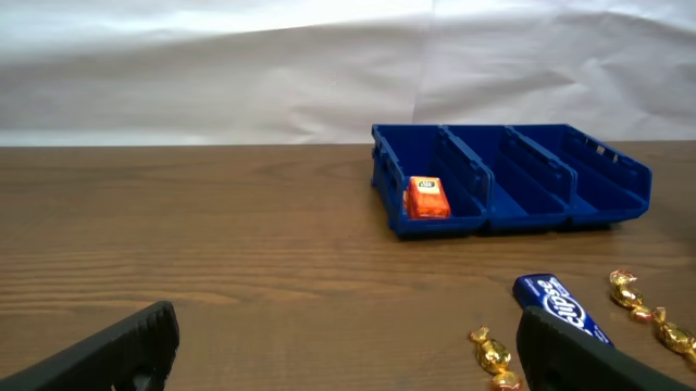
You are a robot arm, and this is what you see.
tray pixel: (512, 178)
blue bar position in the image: (561, 304)
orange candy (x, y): (426, 198)
